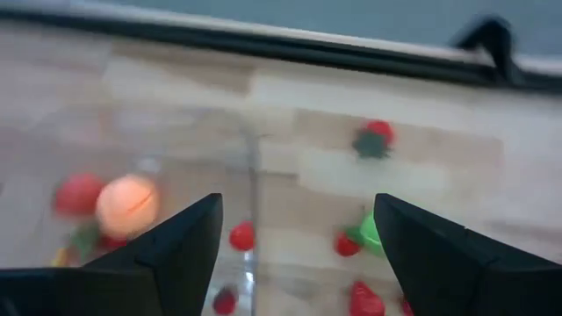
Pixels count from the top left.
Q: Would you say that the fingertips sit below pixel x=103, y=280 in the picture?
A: no
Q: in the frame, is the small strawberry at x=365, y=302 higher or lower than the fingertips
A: lower
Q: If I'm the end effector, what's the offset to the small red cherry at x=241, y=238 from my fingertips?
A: 0.048 m left, 0.111 m down, 0.132 m forward
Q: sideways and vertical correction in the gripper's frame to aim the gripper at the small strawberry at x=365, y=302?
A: 0.067 m right, 0.157 m down
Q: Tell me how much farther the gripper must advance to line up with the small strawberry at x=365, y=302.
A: 0.099 m
